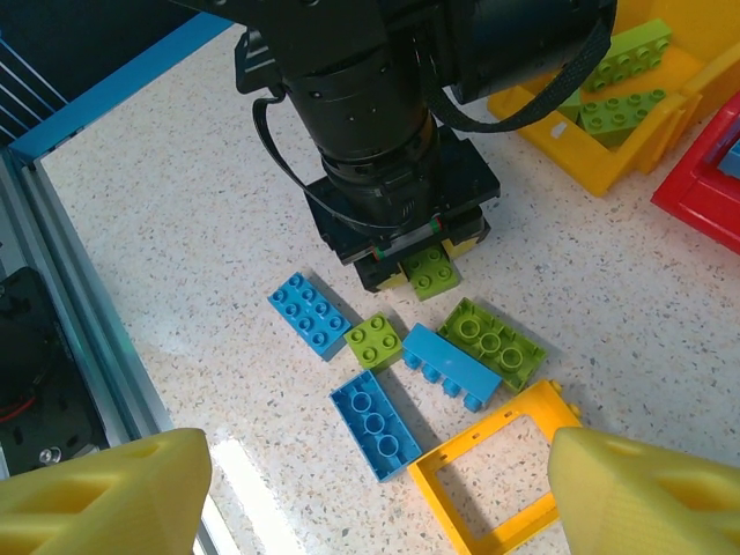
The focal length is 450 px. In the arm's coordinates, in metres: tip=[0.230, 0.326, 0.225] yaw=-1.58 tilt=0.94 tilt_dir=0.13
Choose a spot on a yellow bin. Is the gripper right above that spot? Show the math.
Yellow bin: pixel (705, 28)
Going straight down, the gripper lands at: (441, 488)
Offset right in the picture ~ 0.229 m
Offset up in the picture ~ 0.320 m
Picture right, in the arm's axes = (cos(yaw), sin(yaw)) = (cos(-1.58), sin(-1.58)) = (-0.009, -1.000)
Picture up, in the arm's axes = (-sin(yaw), cos(yaw)) = (1.000, -0.009)
Move = offset right * picture right + offset up * picture up = 0.229 * (-0.009, -1.000) + 0.320 * (1.000, -0.009) = (0.318, -0.232) m
Goal = tip + move = (0.230, 0.326) + (0.318, -0.232) = (0.548, 0.094) m
Distance to move = sqrt(0.318**2 + (-0.232)**2) = 0.394 m
Lined up (within 0.02 m)? 0.394 >= 0.02, so no
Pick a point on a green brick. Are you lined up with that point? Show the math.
Green brick: pixel (474, 330)
Going straight down, the gripper lands at: (441, 488)
Offset right in the picture ~ 0.029 m
Offset up in the picture ~ 0.096 m
Picture right, in the arm's axes = (cos(yaw), sin(yaw)) = (cos(-1.58), sin(-1.58)) = (-0.009, -1.000)
Picture up, in the arm's axes = (-sin(yaw), cos(yaw)) = (1.000, -0.009)
Move = offset right * picture right + offset up * picture up = 0.029 * (-0.009, -1.000) + 0.096 * (1.000, -0.009) = (0.096, -0.030) m
Goal = tip + move = (0.230, 0.326) + (0.096, -0.030) = (0.326, 0.296) m
Distance to move = sqrt(0.096**2 + (-0.030)**2) = 0.101 m
Lined up (within 0.02 m)? 0.101 >= 0.02, so no
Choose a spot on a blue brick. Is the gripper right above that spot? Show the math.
Blue brick: pixel (382, 434)
Going straight down, the gripper lands at: (441, 488)
Offset right in the picture ~ -0.034 m
Offset up in the picture ~ 0.032 m
Picture right, in the arm's axes = (cos(yaw), sin(yaw)) = (cos(-1.58), sin(-1.58)) = (-0.009, -1.000)
Picture up, in the arm's axes = (-sin(yaw), cos(yaw)) = (1.000, -0.009)
Move = offset right * picture right + offset up * picture up = -0.034 * (-0.009, -1.000) + 0.032 * (1.000, -0.009) = (0.032, 0.034) m
Goal = tip + move = (0.230, 0.326) + (0.032, 0.034) = (0.262, 0.360) m
Distance to move = sqrt(0.032**2 + 0.034**2) = 0.047 m
Lined up (within 0.02 m)? 0.047 >= 0.02, so no
